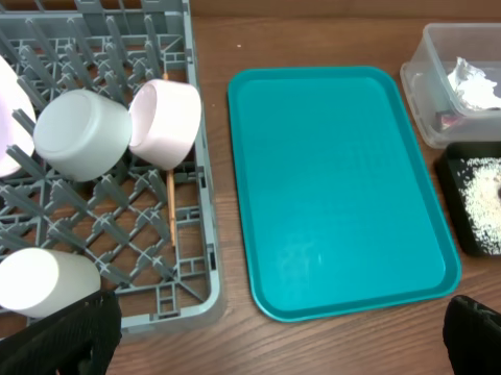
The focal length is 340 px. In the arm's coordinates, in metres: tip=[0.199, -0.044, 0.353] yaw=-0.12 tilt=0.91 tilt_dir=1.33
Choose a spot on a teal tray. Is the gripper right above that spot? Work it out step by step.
Teal tray: pixel (351, 251)
Spot straight below the gripper: (237, 337)
Gap right in the picture ≈ 0.153 m
Gap up in the picture ≈ 0.116 m
Picture right, in the arm's axes = (cos(yaw), sin(yaw)) = (cos(-0.12), sin(-0.12)) = (0.993, -0.120)
Picture up, in the arm's axes = (-sin(yaw), cos(yaw)) = (0.120, 0.993)
Move = gap right × picture right + gap up × picture up = 0.153 × (0.993, -0.120) + 0.116 × (0.120, 0.993) = (0.166, 0.097) m
New position = tip + move = (0.199, -0.044) + (0.166, 0.097) = (0.365, 0.053) m
Length of the move = √(0.166² + 0.097²) = 0.192 m
Lined up (within 0.02 m)? 0.192 ≥ 0.02, so no
